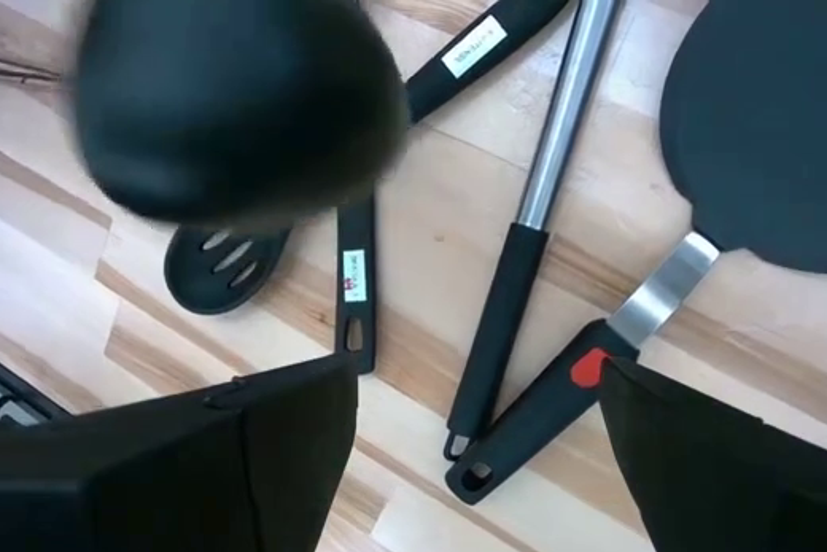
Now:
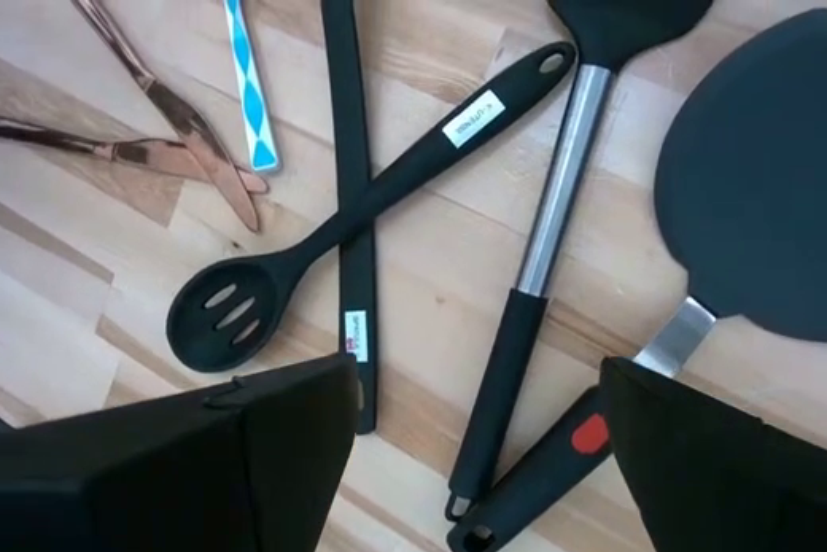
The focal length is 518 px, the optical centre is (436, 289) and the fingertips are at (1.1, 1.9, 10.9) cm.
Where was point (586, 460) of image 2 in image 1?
[583, 396]
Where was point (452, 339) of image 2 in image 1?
[450, 278]
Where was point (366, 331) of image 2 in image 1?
[364, 271]
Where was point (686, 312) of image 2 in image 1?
[687, 248]
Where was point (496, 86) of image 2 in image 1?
[498, 11]
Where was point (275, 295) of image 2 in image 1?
[273, 237]
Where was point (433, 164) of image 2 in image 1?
[432, 96]
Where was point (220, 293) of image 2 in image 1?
[217, 235]
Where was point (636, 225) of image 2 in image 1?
[641, 156]
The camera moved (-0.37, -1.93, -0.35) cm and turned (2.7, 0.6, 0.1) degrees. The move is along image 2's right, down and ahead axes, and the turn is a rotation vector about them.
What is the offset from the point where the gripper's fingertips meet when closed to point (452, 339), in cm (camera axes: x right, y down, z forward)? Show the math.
Match in image 1: (450, 278)
Lens distortion: small
With the camera's turn undone = (450, 278) rotated by (-2.7, -0.6, -0.1) degrees = (445, 302)
Disparity in y = 302 - 339 = -37 px
Pixels from centre = 302 - 289 = 13 px
Depth = (focal length · move down - pixels from centre · move ahead) / disparity = (518 · (-1.93) - 13 · (-0.35)) / (-37) = (-999.74 - (-4.55)) / (-37) = -995.19 / (-37) = 26.9 cm
Right of the camera = (x - centre x) · depth / focal length = (452 - 436) · 26.9 / 518 = 0.8 cm
Down from the camera = (y - centre y) · depth / focal length = (339 - 289) · 26.9 / 518 = 2.6 cm
From the fingertips = (right, down, depth) - fingertips = (0.8, 2.6, 26.9) - (1.1, 1.9, 10.9) = (-0.3, 0.7, 16.0) cm
Would the fingertips close on that exact spot? no
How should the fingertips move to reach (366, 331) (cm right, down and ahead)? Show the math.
Match in image 1: (364, 271)
Lens distortion: small
With the camera's turn undone = (364, 271) rotated by (-2.7, -0.6, -0.1) degrees = (358, 296)
Disparity in y = 296 - 331 = -35 px
Pixels from centre = 296 - 289 = 7 px
Depth = (focal length · move down - pixels from centre · move ahead) / disparity = (518 · (-1.93) - 7 · (-0.35)) / (-35) = (-999.74 - (-2.45)) / (-35) = -997.29 / (-35) = 28.5 cm
Right of the camera = (x - centre x) · depth / focal length = (366 - 436) · 28.5 / 518 = -3.9 cm
Down from the camera = (y - centre y) · depth / focal length = (331 - 289) · 28.5 / 518 = 2.3 cm
From the fingertips = (right, down, depth) - fingertips = (-3.9, 2.3, 28.5) - (1.1, 1.9, 10.9) = (-5.0, 0.4, 17.6) cm
Would the fingertips close on that exact spot? no
